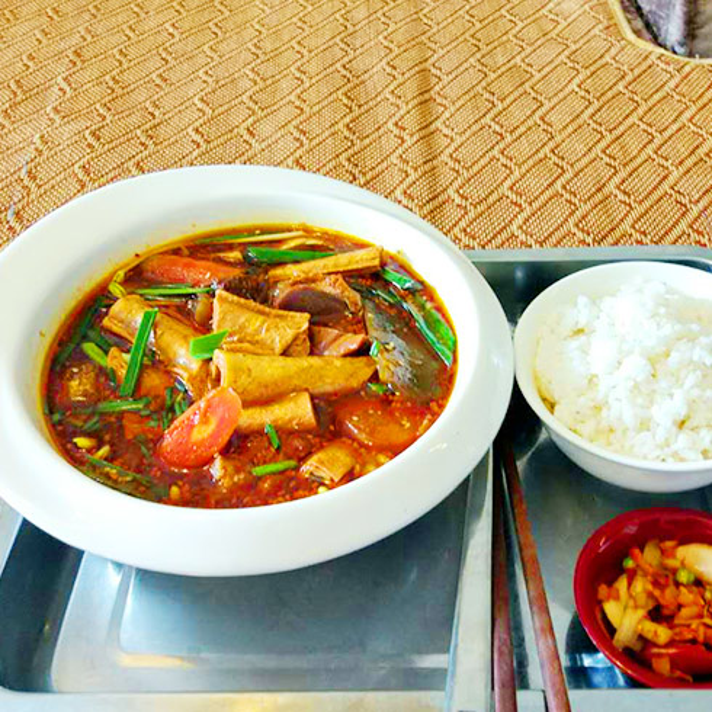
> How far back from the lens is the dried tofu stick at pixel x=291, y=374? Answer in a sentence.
In this image, the depth of the dried tofu stick at pixel x=291, y=374 is roughly 0.575m.
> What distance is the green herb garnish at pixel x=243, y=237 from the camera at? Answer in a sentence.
The depth at the green herb garnish at pixel x=243, y=237 is 0.648m.
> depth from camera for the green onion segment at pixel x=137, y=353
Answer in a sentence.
The green onion segment at pixel x=137, y=353 sits 0.588m from the camera.
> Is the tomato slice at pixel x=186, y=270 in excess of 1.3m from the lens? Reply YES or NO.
NO.
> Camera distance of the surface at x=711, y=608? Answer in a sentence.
Seen from the camera, the surface at x=711, y=608 lies at a depth of 0.538m.
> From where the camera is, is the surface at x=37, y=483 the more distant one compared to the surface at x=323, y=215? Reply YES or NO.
NO.
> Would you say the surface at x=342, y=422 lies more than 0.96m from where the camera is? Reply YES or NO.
NO.
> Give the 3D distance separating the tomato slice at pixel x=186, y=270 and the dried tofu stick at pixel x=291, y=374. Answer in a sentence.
Between the tomato slice at pixel x=186, y=270 and the dried tofu stick at pixel x=291, y=374, the distance is 0.093m.
